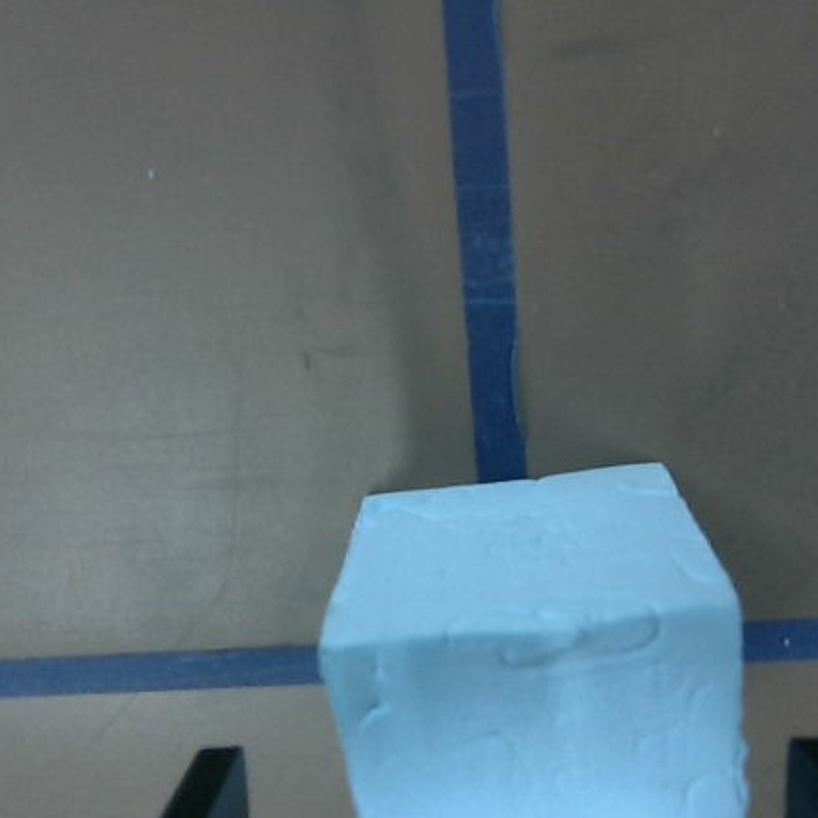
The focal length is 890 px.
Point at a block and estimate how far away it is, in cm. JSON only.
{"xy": [532, 646], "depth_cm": 12.6}
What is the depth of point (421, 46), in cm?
15.6
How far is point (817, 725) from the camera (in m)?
0.19
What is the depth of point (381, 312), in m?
0.17
